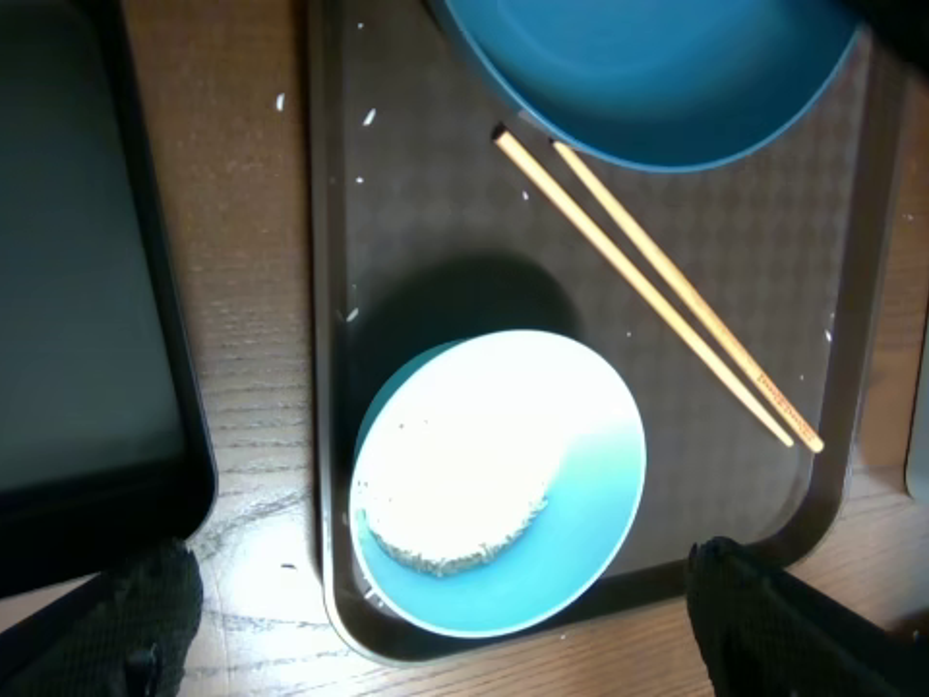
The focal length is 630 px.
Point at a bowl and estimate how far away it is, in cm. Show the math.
Location: (523, 378)
Opposite edges: (354, 463), (638, 504)
Size in the image = √((638 - 354)² + (504 - 463)²) = 287 px
Physical size ≈ 11.9 cm
Distance from the camera = focal length · physical size / size in the image = 630 · 11.9 / 287 = 26.1 cm
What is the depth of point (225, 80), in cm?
21.8
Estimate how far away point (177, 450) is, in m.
0.235
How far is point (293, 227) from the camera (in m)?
0.237
